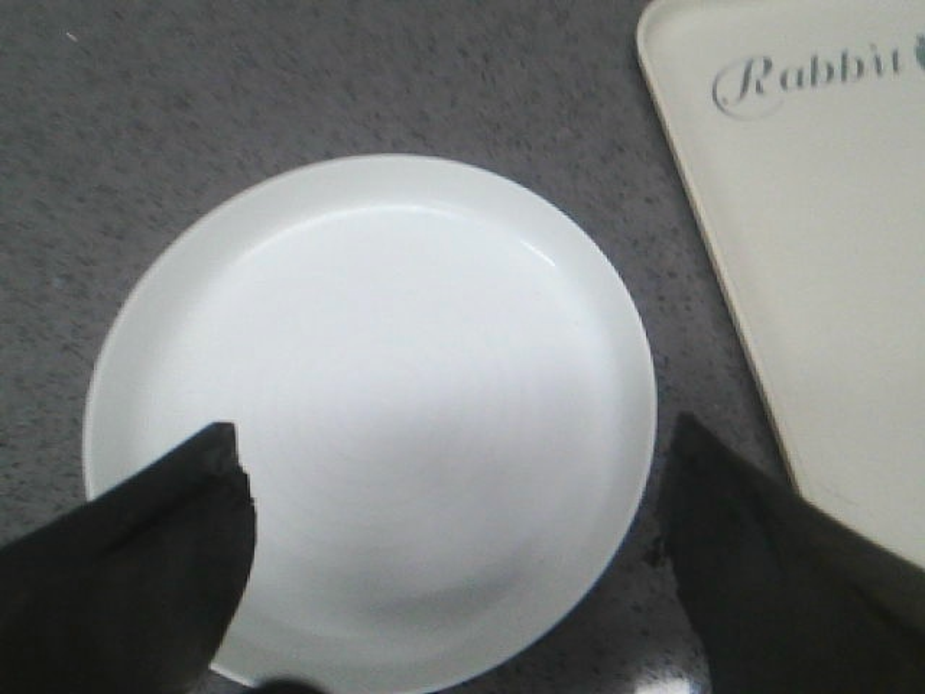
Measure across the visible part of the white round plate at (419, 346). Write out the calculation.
Physical size ~ 18.1 cm
Edges: (223, 205), (537, 637)
Apparent size = sqrt((537 - 223)**2 + (637 - 205)**2) = 534 px
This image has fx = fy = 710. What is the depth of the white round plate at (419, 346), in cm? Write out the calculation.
Distance from the camera = focal length * physical size / apparent size = 710 * 18.1 / 534 = 24.1 cm
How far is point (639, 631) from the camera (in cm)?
21.9
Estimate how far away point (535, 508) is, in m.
0.23
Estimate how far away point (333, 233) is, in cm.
27.3
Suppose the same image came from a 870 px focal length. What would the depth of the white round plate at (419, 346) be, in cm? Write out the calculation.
Distance from the camera = focal length * physical size / apparent size = 870 * 18.1 / 534 = 29.5 cm
